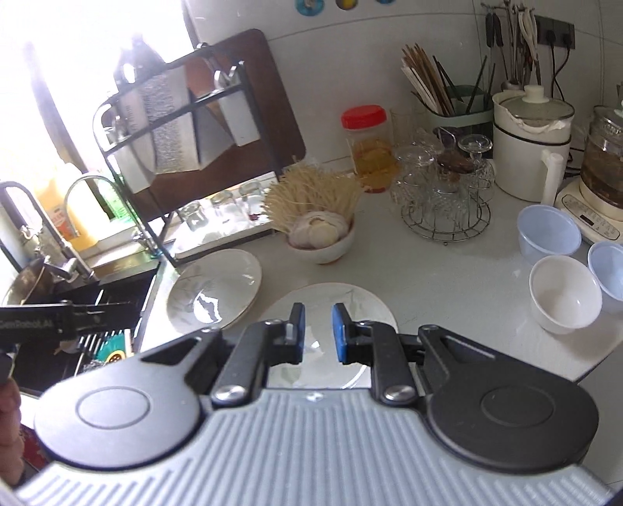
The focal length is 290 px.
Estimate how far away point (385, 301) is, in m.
0.391
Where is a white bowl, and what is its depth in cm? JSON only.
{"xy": [329, 253], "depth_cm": 42.2}
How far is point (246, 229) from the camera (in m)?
0.569
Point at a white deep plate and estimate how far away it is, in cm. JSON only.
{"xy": [215, 290], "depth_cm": 48.5}
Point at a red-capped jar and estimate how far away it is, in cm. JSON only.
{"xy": [366, 125], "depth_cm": 52.2}
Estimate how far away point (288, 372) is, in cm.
33.4
